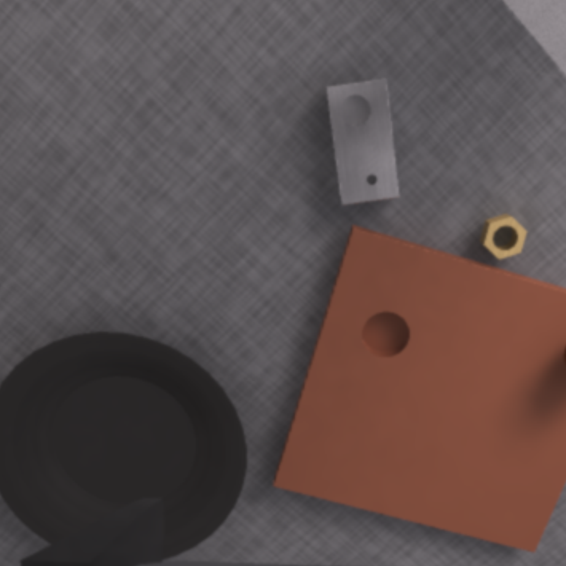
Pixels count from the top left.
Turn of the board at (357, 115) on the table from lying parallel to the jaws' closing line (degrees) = 80
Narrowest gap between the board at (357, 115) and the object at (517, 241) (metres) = 0.06
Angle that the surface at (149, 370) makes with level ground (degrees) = 25
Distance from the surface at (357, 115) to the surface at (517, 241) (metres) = 0.13
